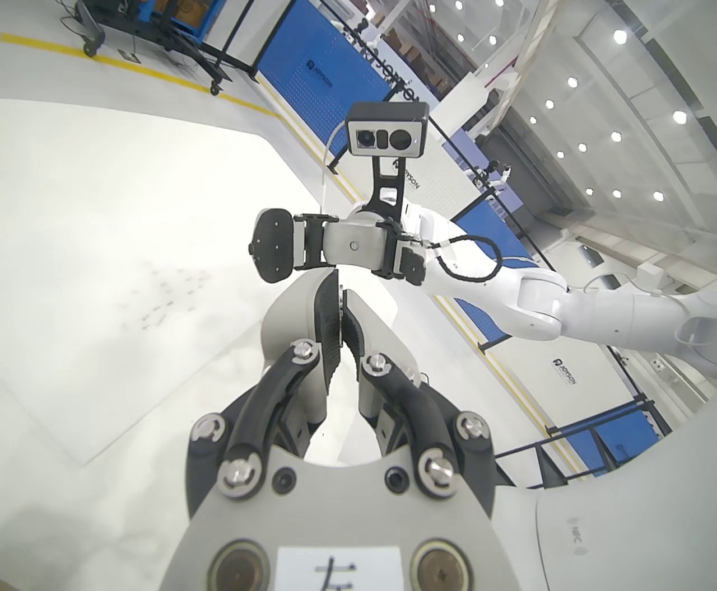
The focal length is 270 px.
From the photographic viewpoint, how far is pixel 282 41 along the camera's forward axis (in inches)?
109.81

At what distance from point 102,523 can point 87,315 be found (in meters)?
0.165

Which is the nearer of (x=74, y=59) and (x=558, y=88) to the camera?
(x=74, y=59)

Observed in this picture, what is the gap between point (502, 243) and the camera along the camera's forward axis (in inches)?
111.27

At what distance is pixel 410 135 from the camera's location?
213 mm

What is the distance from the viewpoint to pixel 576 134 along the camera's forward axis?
4586 mm

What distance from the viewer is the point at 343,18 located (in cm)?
257.0

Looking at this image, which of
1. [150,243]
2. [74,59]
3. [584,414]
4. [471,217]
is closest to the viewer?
[150,243]

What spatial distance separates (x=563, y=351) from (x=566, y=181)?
4203mm

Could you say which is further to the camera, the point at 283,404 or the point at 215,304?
the point at 215,304

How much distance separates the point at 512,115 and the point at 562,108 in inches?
38.46

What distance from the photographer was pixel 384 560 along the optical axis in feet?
0.160

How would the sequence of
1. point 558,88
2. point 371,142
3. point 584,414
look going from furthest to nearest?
1. point 558,88
2. point 584,414
3. point 371,142

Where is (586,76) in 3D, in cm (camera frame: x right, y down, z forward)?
(377.1, -345.9, 380.1)

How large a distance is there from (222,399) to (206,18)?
3.389m

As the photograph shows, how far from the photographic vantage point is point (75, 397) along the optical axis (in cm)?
19.4

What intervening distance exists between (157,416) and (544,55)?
22.364 ft

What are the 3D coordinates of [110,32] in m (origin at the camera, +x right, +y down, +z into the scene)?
(-1.616, -1.779, 1.571)

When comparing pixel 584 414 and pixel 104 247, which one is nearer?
pixel 104 247

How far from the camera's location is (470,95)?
4519mm

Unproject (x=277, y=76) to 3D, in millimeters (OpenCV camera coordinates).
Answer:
(-813, -2509, 2956)

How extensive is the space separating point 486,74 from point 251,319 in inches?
237.18

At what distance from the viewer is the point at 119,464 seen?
0.639 ft
